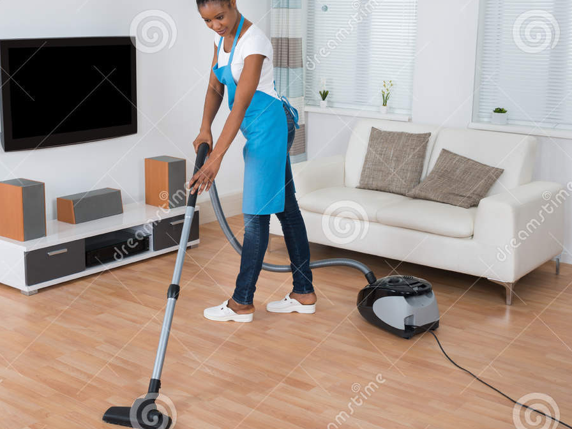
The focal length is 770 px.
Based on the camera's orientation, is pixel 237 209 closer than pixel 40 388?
No

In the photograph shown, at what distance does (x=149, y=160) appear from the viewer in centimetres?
480

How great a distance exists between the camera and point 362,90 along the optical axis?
571 centimetres

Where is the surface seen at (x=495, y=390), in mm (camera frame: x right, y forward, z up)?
(791, 2908, -665)

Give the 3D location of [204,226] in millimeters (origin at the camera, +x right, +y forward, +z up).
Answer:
(-561, 5309, -86)

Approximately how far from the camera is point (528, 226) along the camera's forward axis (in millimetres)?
3921

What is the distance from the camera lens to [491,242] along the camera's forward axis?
3850mm

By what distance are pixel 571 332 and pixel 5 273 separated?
9.14 feet

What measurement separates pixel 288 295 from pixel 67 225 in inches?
52.9

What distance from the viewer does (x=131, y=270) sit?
4.33 m

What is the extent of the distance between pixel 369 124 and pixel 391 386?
7.70ft

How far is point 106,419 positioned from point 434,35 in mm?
3501

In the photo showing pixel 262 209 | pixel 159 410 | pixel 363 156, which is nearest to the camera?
pixel 159 410

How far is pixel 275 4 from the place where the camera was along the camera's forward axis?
5719 mm

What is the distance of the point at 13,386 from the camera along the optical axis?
2862 mm

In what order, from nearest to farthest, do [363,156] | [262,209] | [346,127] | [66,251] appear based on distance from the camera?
[262,209], [66,251], [363,156], [346,127]

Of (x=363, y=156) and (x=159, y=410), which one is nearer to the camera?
(x=159, y=410)

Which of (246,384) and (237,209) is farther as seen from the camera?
(237,209)

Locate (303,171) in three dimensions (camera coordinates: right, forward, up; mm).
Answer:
(104, 4580, 256)

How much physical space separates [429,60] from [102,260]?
8.25 feet

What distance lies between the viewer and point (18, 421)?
8.52 feet

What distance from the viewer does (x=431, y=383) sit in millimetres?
2961

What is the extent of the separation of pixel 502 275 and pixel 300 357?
1245mm
